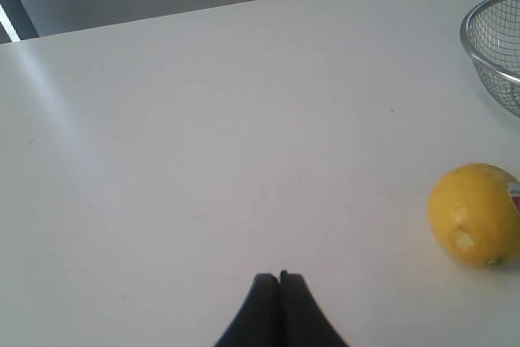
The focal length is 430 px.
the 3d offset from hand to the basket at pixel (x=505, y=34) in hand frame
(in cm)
right 22.0, then up 6.6, then forward 33.9
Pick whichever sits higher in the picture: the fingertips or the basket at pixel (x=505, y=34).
the basket at pixel (x=505, y=34)
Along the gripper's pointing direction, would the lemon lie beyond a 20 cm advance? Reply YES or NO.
NO
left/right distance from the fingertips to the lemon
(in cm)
right 11.2
